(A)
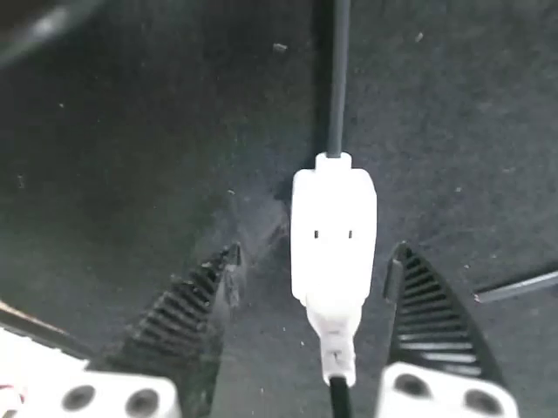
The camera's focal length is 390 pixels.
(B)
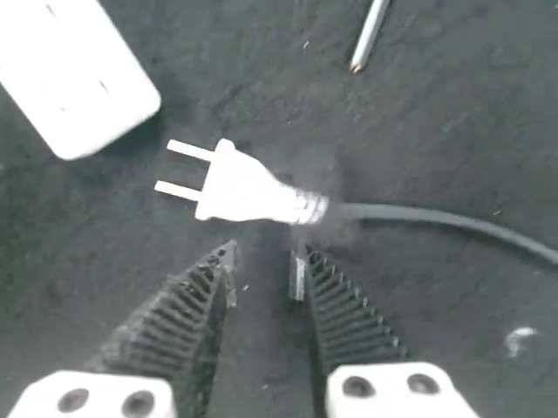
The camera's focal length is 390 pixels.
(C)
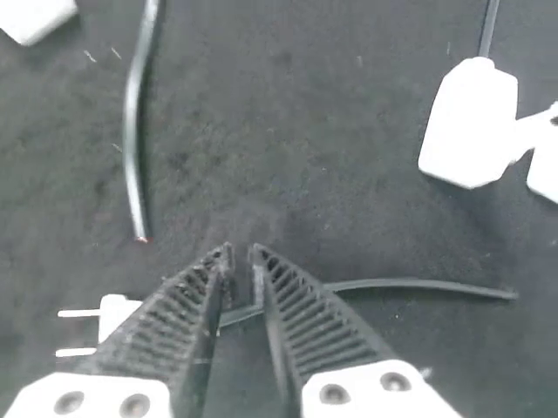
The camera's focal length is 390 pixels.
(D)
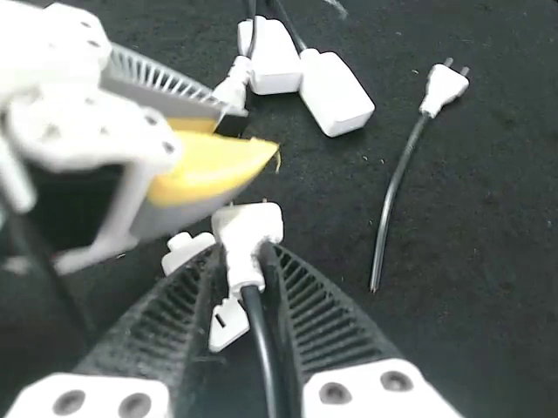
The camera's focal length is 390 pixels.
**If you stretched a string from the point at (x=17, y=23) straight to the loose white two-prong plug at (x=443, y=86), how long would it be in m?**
0.247

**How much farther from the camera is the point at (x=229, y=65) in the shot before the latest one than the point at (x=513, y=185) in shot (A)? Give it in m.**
0.026

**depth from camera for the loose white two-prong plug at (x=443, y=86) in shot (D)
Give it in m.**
0.265

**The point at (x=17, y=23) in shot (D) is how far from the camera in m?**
0.091

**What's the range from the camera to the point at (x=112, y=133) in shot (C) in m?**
0.159

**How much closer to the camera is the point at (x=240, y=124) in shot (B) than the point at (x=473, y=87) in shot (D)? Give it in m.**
0.153

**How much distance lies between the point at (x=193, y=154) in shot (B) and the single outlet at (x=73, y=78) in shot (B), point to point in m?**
0.039

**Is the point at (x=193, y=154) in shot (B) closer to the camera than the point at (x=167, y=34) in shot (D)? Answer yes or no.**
yes

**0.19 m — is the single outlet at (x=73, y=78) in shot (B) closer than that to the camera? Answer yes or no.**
yes

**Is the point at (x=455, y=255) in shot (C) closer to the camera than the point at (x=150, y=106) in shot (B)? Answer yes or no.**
no

